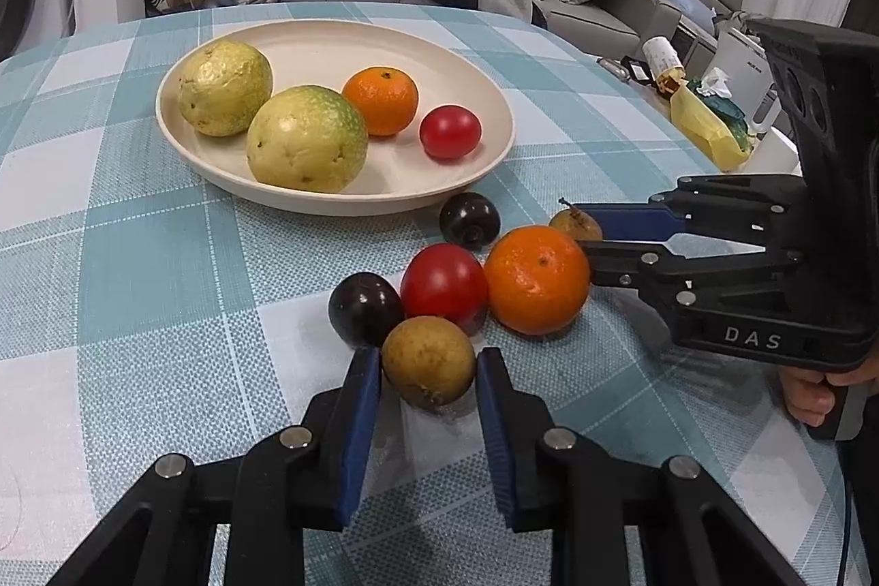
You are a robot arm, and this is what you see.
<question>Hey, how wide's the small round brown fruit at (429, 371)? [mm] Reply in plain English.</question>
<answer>That'd be about 26 millimeters.</answer>
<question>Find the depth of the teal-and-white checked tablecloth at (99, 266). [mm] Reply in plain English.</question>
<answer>Somewhere near 132 millimeters.</answer>
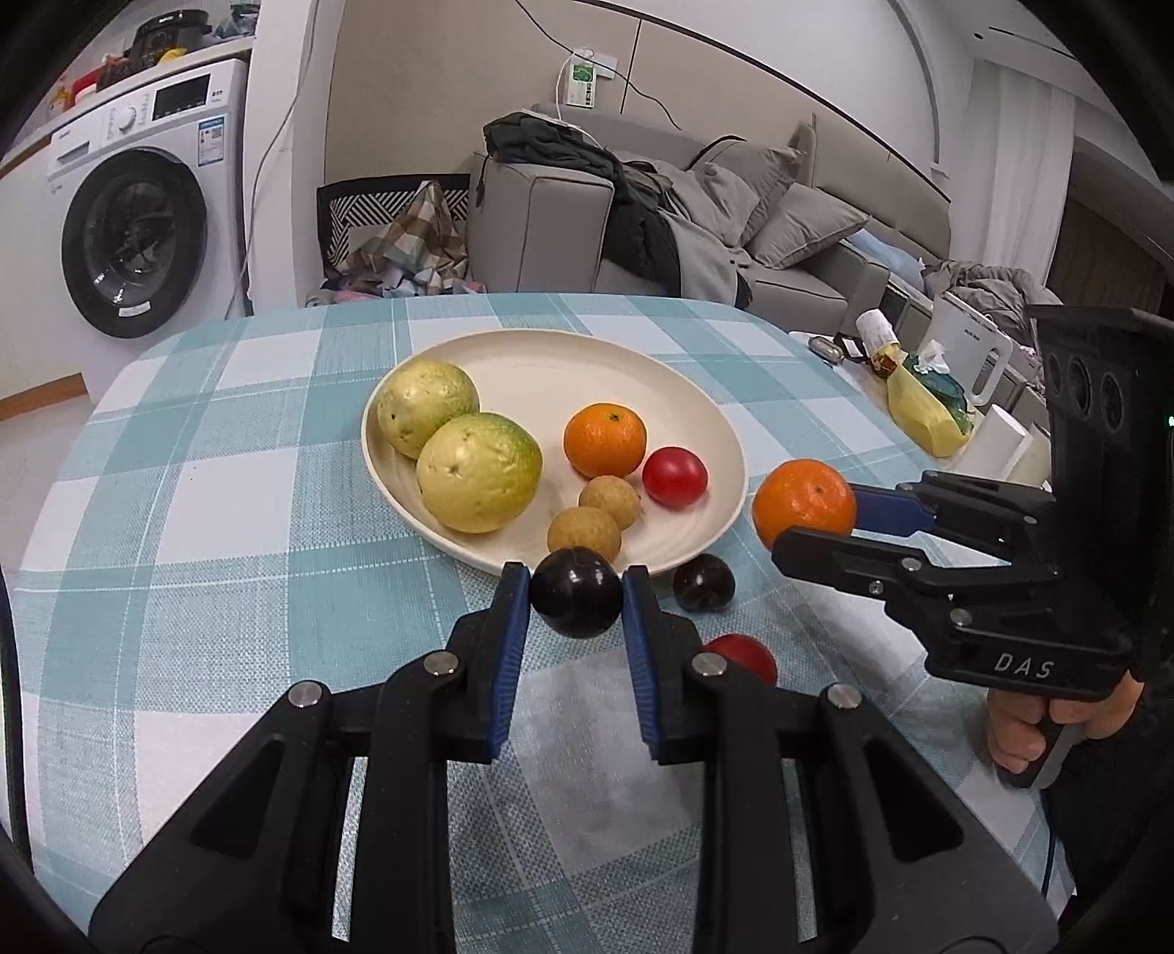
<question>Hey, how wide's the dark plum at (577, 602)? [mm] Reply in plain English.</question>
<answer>That'd be about 26 millimeters.</answer>
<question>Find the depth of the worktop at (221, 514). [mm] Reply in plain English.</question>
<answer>Somewhere near 168 millimeters.</answer>
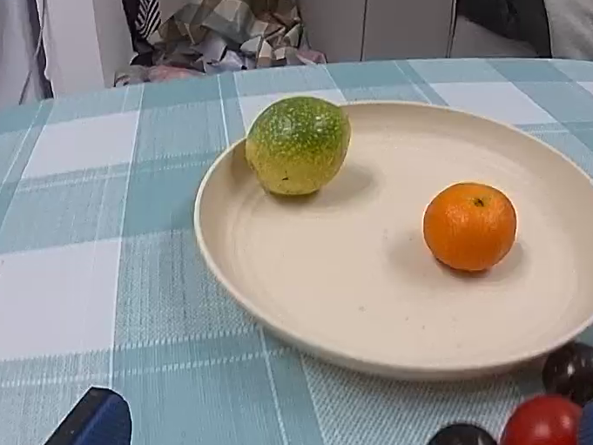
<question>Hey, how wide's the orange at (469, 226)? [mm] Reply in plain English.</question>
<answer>That'd be about 41 millimeters.</answer>
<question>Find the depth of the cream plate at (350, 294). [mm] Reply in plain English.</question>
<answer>Somewhere near 224 millimeters.</answer>
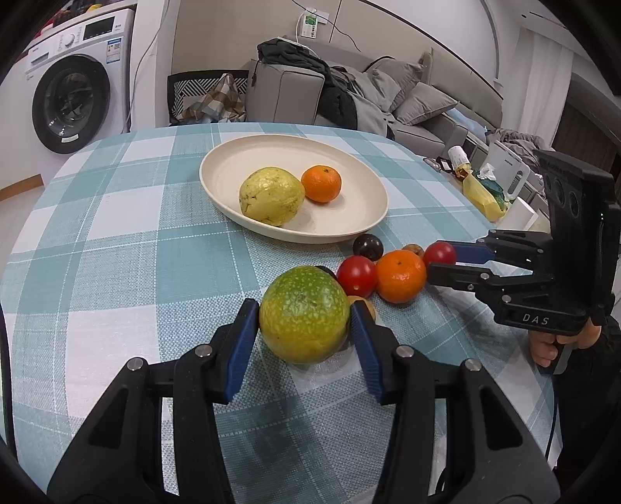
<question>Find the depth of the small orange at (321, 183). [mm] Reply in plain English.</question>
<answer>Somewhere near 220 millimeters.</answer>
